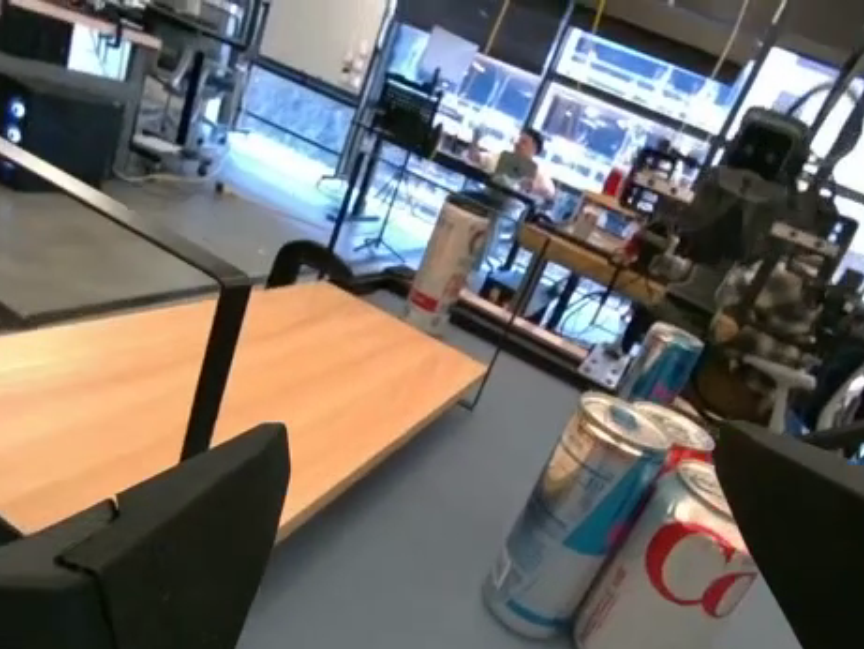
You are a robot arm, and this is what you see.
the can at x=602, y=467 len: 0.141 metres
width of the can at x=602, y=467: 0.053 metres
